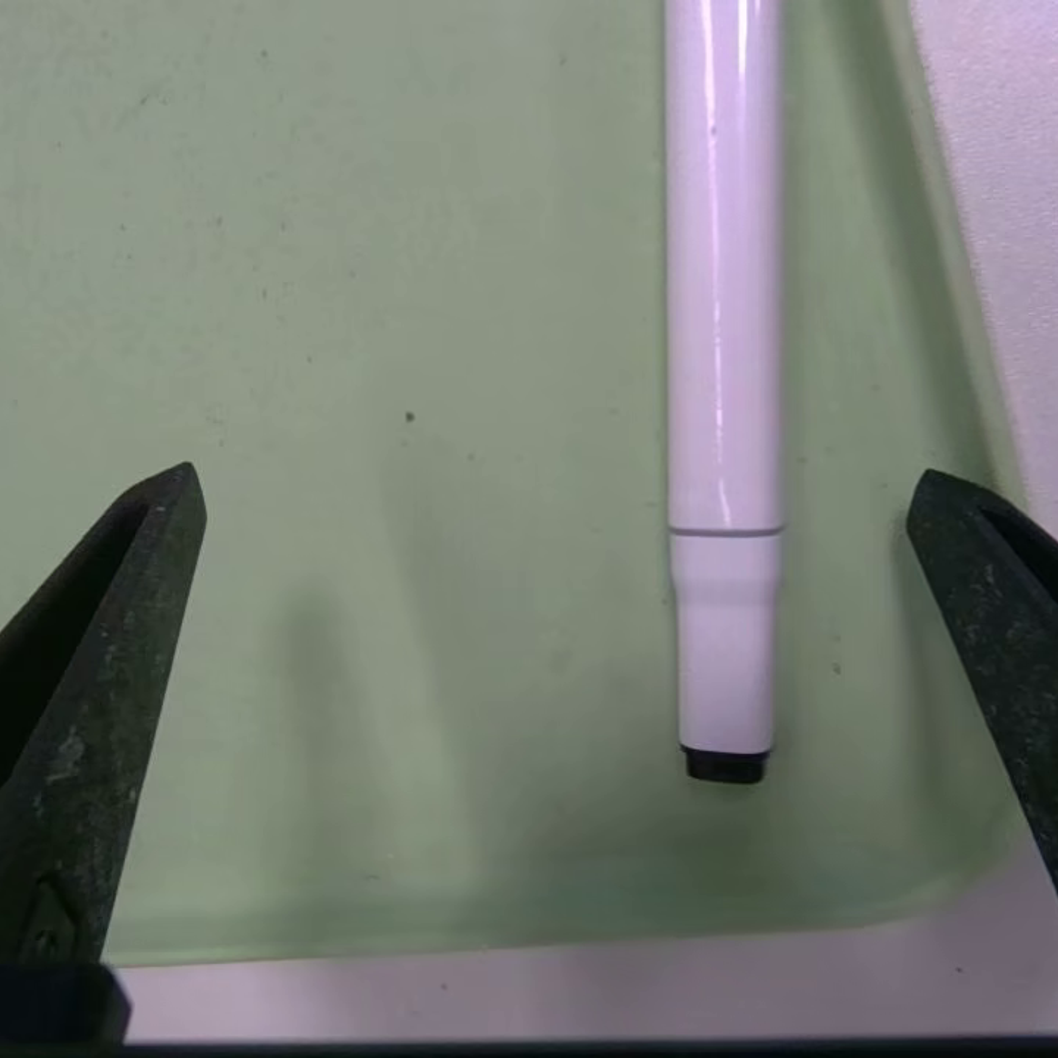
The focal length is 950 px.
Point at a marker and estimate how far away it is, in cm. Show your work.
Pixel: (723, 441)
Edge pixels: (669, 392), (781, 390)
Apparent span = √((781 - 669)² + (392 - 390)²) = 112 px
True span ≈ 1.5 cm
Distance = focal length · true span / apparent span = 950 · 1.5 / 112 = 12.7 cm
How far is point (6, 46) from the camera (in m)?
0.18
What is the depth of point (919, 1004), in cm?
14.3
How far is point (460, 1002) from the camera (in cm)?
17.3
